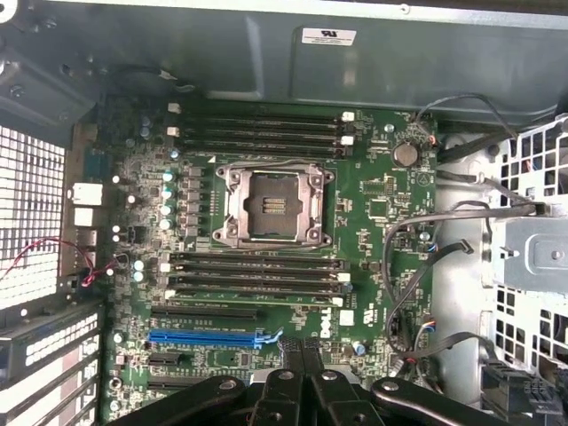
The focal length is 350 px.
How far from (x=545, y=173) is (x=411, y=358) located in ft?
0.607

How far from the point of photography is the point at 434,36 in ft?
0.646

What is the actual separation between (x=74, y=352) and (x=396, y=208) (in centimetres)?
28.8

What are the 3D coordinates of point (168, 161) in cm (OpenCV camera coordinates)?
(-10.3, -5.0, 31.1)

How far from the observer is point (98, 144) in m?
0.307

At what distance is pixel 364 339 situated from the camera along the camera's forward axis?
1.015 ft

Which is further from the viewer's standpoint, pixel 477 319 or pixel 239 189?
pixel 477 319

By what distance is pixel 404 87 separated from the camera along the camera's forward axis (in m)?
0.271

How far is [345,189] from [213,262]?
13.4 centimetres

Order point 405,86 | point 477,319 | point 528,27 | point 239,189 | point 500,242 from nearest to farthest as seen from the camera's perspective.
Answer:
point 528,27
point 500,242
point 405,86
point 239,189
point 477,319

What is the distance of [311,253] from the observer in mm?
310

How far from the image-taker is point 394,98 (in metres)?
0.293

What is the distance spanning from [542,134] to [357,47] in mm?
179

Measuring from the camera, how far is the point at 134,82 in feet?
0.924

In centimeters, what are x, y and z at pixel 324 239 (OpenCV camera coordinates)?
(3.6, 2.0, 31.1)

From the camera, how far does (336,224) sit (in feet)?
1.023

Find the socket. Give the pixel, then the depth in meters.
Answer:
(271, 205), 0.309 meters

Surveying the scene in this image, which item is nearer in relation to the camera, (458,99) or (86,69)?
(86,69)
